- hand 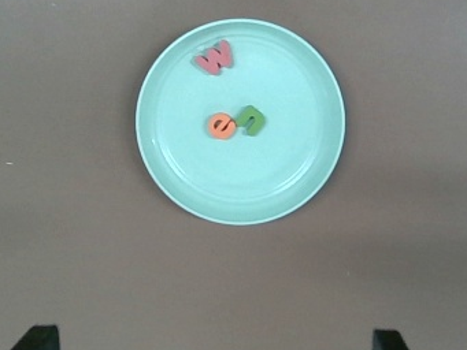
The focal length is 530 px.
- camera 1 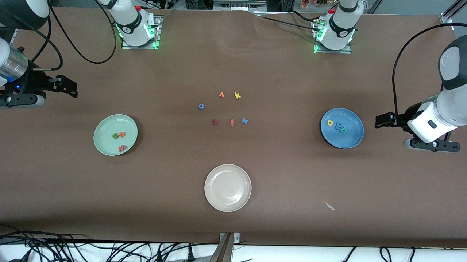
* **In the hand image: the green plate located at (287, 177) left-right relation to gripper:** Right.
